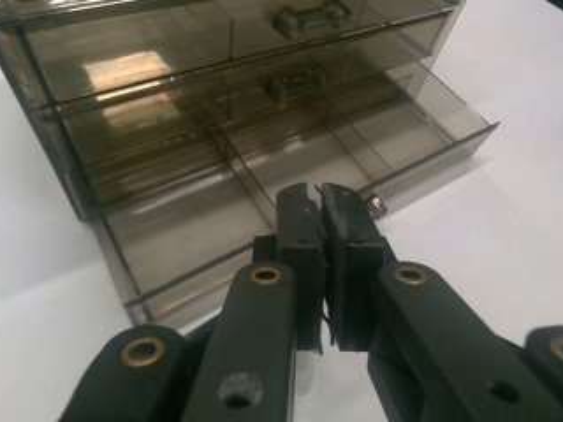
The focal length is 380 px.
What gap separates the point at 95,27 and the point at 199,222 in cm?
10.1

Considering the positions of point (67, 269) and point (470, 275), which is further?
point (470, 275)

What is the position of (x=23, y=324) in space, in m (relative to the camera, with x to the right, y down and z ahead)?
(-0.109, 0.048, 0.159)

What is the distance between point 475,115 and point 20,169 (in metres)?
0.267

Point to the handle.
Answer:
(379, 206)

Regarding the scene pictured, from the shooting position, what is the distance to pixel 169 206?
0.659 feet

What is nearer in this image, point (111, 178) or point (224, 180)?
point (111, 178)

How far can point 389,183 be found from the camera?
200mm

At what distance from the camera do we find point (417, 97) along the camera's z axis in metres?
0.272

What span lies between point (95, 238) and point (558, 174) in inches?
11.55

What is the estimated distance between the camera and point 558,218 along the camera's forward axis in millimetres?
238

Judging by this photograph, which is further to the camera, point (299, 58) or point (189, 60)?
point (299, 58)

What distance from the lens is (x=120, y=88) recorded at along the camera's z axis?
0.473 feet

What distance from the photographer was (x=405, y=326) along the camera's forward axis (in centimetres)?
6.2

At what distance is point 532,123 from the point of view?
0.292 m

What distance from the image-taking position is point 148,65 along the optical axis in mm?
144

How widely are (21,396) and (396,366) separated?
0.484 ft

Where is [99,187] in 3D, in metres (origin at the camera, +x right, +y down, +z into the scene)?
(-0.092, -0.012, 0.191)
